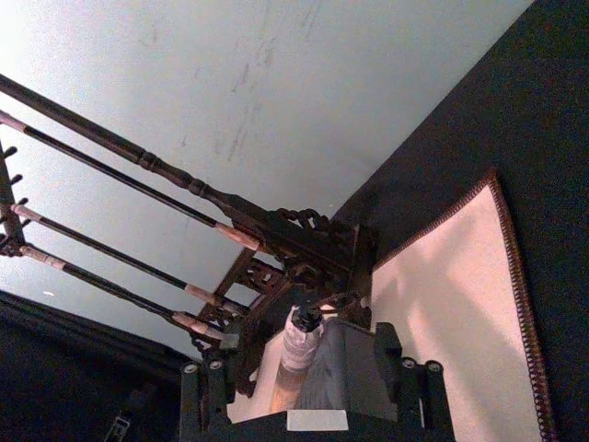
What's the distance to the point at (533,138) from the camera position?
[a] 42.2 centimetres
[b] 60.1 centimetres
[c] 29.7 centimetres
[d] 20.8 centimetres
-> d
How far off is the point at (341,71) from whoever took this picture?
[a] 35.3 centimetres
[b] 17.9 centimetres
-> a
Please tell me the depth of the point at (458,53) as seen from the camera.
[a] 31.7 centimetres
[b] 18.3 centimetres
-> a
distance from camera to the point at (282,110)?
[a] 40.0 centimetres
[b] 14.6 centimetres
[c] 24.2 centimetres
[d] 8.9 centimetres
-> a
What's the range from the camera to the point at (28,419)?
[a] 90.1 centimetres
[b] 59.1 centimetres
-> a
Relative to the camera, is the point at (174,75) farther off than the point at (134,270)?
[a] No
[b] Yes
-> a
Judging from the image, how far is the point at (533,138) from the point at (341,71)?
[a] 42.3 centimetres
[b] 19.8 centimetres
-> b
